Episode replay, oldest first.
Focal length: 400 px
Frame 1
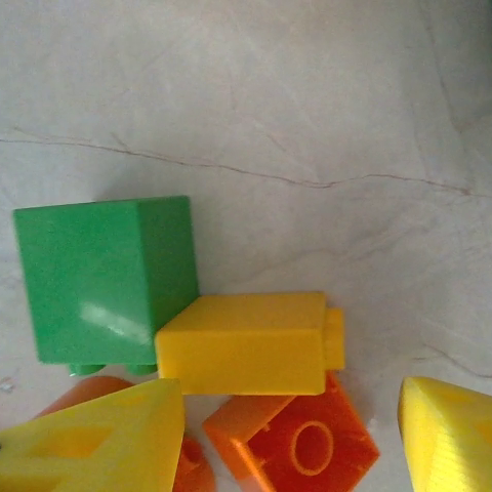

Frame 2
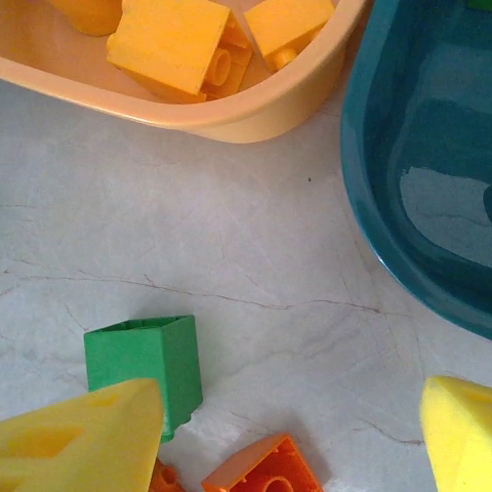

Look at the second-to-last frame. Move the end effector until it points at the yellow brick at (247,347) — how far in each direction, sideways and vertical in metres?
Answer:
left 0.009 m, up 0.014 m
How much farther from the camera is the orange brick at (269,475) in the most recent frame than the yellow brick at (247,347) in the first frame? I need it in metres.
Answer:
0.062 m
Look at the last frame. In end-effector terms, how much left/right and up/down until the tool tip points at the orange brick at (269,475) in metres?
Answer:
left 0.007 m, down 0.070 m
